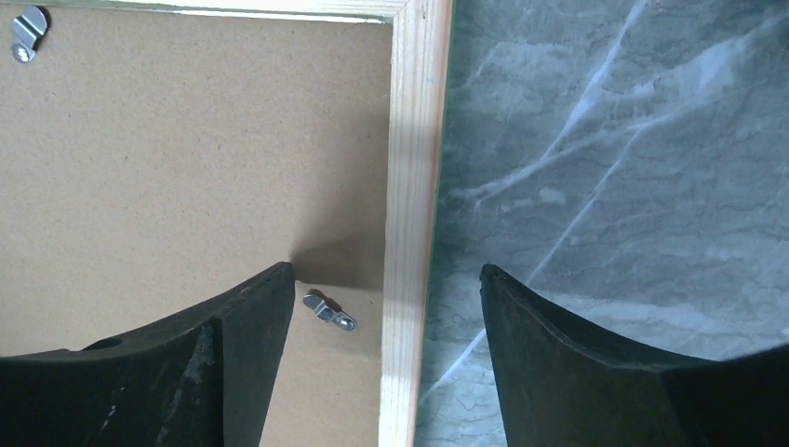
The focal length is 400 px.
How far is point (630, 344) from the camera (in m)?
0.076
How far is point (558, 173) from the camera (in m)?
0.132
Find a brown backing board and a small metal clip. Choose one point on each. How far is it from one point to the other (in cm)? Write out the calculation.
Brown backing board: pixel (193, 132), depth ≈ 14.6 cm
Small metal clip: pixel (327, 309), depth ≈ 16.8 cm
Gap across the image ≈ 8.2 cm
Depth gap = 16.8 - 14.6 = 2.2 cm
Distance = √(gap across the image² + depth gap²) = √(8.2² + 2.2²) = 8.5 cm
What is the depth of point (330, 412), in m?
0.199
